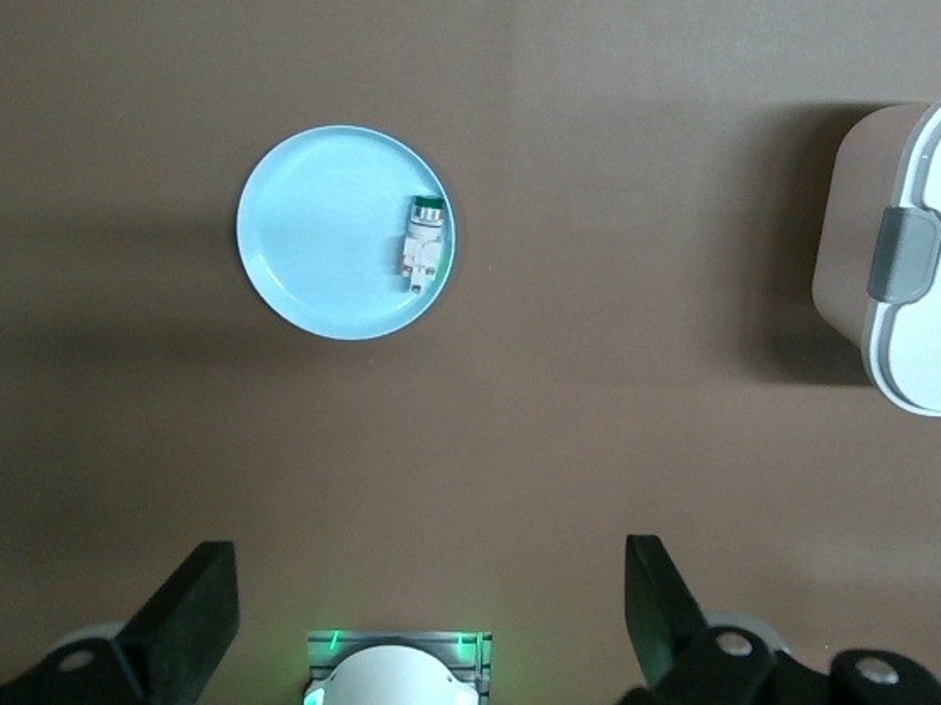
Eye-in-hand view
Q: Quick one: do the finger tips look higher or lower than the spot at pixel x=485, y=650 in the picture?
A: higher
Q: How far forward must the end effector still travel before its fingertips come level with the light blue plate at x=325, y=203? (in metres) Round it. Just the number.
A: 0.41
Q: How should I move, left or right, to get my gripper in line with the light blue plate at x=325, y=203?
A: left
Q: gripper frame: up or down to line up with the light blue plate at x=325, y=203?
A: up
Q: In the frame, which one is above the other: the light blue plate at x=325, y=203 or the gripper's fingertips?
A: the light blue plate at x=325, y=203
